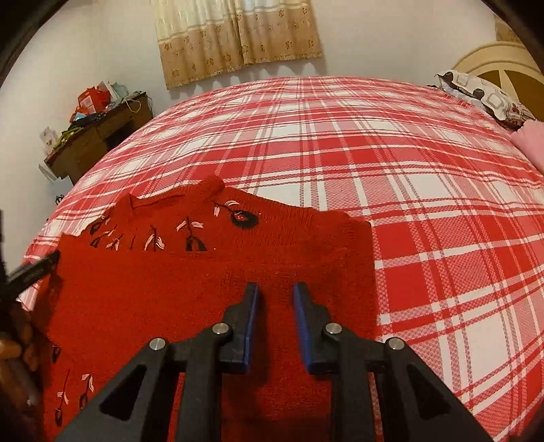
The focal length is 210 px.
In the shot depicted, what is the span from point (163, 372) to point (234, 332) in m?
0.033

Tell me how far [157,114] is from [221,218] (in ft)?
7.731

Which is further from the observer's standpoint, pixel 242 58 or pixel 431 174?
pixel 242 58

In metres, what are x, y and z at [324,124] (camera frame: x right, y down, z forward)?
(0.083, -0.180, 0.301)

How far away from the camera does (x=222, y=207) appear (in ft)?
0.622

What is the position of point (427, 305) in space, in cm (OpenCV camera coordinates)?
(9.9, 4.6, 10.2)

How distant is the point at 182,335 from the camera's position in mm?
107

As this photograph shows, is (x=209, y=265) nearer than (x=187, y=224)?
Yes

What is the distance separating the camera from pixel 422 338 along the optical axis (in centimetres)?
9.0

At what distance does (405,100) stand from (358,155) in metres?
0.435

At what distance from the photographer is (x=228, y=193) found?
7.98 inches

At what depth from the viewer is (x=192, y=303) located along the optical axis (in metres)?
0.121

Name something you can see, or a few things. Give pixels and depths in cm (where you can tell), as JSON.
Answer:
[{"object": "cluttered wooden desk", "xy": [95, 139]}, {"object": "patterned pillow", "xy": [482, 95]}, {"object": "sweater", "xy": [210, 288], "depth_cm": 12.7}, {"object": "beige curtain", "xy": [234, 37]}]

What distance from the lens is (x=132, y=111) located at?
4.558ft

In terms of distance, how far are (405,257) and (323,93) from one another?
21.89 inches

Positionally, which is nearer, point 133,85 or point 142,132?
point 142,132

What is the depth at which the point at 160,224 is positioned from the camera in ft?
0.601

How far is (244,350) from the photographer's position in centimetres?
6.7
